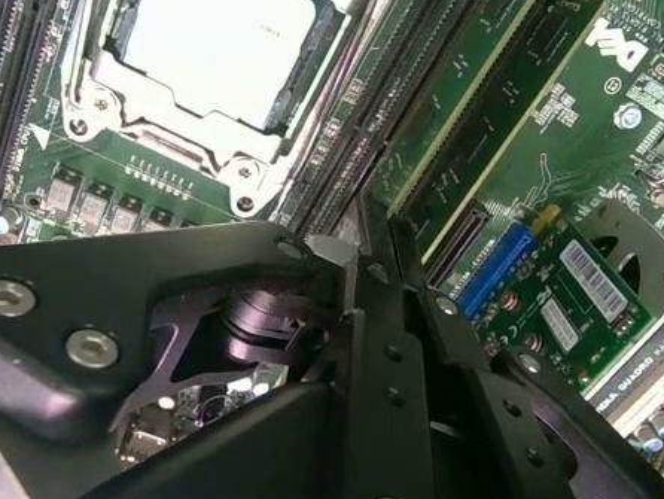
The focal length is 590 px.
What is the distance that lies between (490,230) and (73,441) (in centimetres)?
16.1

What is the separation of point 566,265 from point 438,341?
0.073 m

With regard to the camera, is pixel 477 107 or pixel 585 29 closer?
pixel 585 29

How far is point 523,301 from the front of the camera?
182mm

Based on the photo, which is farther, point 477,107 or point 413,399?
point 477,107

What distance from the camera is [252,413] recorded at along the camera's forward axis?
0.263 ft

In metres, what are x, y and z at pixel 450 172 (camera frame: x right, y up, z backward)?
(0.036, 0.023, -0.178)

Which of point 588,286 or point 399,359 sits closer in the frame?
point 399,359

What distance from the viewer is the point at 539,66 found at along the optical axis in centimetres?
15.4

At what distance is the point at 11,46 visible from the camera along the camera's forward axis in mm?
169

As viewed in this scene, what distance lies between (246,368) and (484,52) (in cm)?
10.3

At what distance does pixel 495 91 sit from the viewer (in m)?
0.171

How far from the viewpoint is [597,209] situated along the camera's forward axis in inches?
6.86

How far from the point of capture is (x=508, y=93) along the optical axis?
0.538 feet

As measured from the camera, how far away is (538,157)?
190 mm

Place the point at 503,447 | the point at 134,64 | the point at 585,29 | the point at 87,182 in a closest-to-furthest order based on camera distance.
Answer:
1. the point at 503,447
2. the point at 585,29
3. the point at 134,64
4. the point at 87,182

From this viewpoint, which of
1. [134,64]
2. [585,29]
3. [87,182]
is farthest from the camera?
[87,182]

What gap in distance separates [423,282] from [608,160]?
0.092 m

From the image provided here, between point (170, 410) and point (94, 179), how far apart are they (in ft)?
0.324

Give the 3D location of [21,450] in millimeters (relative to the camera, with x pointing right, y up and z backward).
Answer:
(-36, -23, -67)

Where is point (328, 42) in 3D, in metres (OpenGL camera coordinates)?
(-0.001, 0.058, -0.167)

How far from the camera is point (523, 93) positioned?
0.157 m
